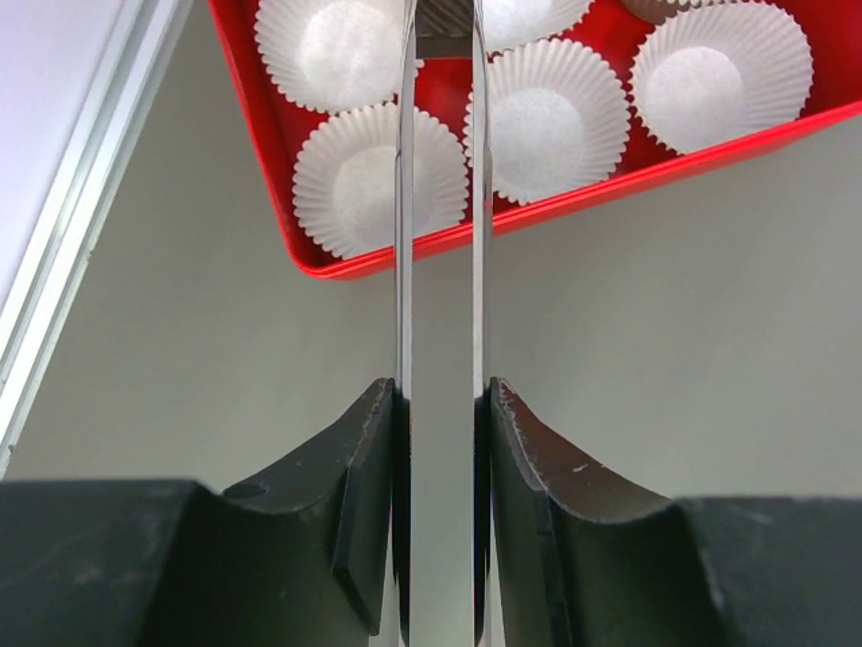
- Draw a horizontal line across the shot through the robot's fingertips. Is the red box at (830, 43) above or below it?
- In the shot, the red box at (830, 43) is above the robot's fingertips.
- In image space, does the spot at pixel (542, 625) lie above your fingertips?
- No.
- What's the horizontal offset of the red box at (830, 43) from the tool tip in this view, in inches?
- 6.5 inches to the right to line up with the red box at (830, 43).
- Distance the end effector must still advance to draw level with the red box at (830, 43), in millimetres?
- 156 millimetres or so.
